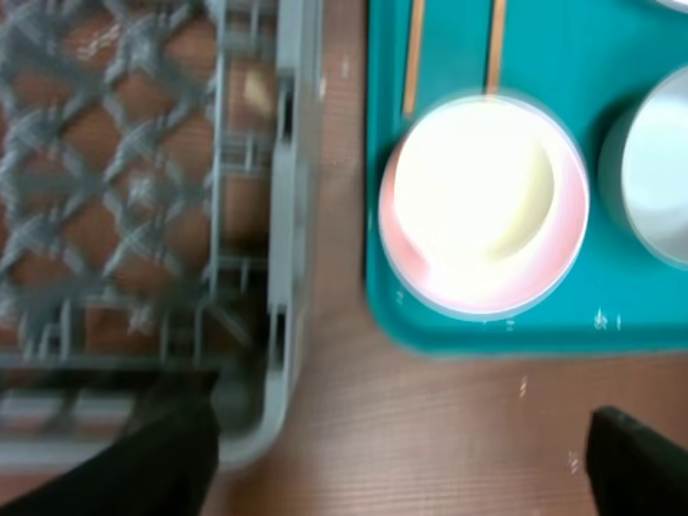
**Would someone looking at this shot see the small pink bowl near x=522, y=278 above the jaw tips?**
Yes

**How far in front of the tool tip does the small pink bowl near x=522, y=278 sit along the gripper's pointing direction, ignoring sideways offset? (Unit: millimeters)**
170 mm

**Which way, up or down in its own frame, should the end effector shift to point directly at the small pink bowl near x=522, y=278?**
Down

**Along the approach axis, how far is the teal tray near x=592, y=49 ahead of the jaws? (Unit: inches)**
10.2 in

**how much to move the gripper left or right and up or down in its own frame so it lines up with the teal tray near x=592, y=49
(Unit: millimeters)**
Right 123 mm / up 62 mm

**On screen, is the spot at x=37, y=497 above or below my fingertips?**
Below

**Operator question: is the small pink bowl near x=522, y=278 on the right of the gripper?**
Yes

